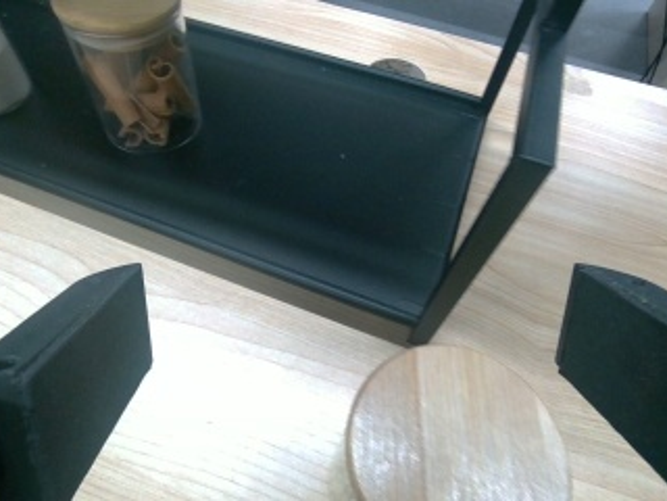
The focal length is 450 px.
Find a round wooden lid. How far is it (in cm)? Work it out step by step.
Pixel: (459, 426)
Edges: (349, 422), (553, 422)
Apparent size = 553 - 349 = 204 px
True size: about 6.4 cm
Depth = focal length * true size / apparent size = 450 * 6.4 / 204 = 14.1 cm
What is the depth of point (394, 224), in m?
0.274
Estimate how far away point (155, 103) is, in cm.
27.3
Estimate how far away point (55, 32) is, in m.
0.369
